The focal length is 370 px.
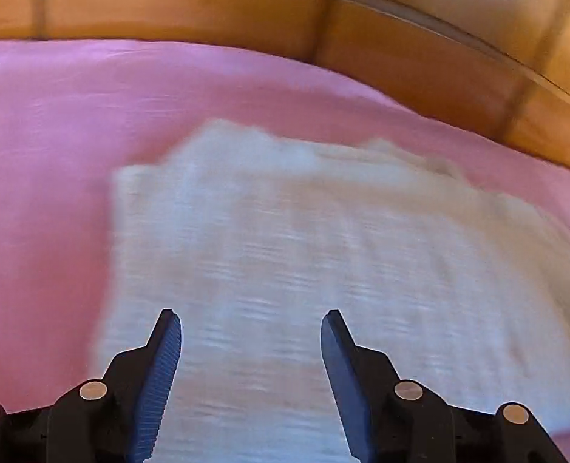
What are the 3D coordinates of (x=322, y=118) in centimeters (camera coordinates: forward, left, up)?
(40.0, -4.3, 12.5)

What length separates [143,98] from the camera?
32.4 centimetres

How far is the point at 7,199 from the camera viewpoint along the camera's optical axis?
0.206 m

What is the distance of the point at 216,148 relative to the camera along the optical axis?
0.283 metres

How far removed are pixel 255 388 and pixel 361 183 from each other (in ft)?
0.625

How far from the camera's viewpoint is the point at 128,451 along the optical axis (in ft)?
0.201

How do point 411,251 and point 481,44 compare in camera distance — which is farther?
point 481,44

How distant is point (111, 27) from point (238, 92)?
0.214m

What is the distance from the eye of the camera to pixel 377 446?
67 mm

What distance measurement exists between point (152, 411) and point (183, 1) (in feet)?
1.558

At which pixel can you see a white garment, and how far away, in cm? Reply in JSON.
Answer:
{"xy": [330, 272], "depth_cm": 23.5}

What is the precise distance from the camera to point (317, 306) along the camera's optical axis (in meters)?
0.215

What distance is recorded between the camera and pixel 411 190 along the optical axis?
315mm

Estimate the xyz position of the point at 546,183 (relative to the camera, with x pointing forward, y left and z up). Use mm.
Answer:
(517, -444, 78)

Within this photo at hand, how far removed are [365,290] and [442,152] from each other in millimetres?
295

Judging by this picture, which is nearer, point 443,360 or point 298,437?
point 298,437

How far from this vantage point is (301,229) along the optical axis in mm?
253

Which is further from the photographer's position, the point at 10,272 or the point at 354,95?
the point at 354,95
